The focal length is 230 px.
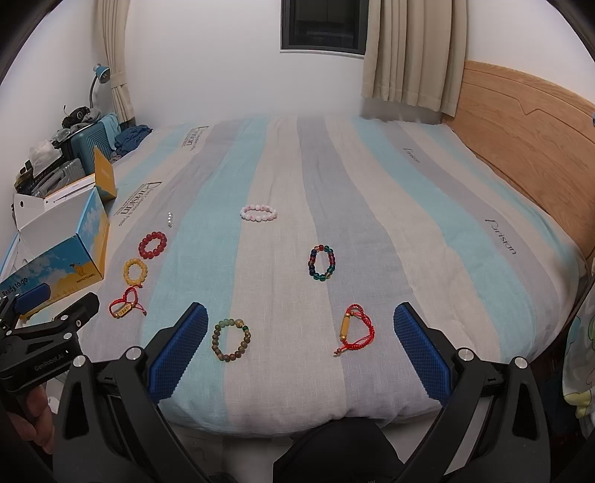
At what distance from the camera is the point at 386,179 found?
665 mm

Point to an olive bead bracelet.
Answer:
(231, 339)

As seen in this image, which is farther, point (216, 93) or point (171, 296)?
point (216, 93)

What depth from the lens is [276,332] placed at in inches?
11.56

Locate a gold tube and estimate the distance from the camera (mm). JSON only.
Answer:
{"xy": [344, 327], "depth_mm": 296}

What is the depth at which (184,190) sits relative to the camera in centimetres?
60.0

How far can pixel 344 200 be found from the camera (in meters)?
0.553

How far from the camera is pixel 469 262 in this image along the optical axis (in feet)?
1.280

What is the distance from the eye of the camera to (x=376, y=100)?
1143 millimetres

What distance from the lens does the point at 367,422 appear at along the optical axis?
8.73 inches

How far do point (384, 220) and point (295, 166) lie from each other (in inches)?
14.42

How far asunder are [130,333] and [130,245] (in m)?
0.226

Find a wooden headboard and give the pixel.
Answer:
(528, 149)

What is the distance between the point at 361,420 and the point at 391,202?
1.623 feet

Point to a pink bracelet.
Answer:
(259, 213)

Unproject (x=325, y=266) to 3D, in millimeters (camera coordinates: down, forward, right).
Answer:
(41, 385, 37)

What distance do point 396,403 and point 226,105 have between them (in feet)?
4.722

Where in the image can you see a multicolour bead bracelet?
[322, 262]

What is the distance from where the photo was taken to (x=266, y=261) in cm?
39.1

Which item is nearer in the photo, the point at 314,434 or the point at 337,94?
the point at 314,434

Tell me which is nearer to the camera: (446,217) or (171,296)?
(171,296)

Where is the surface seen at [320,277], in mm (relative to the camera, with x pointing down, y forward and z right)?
(56, 366, 28)
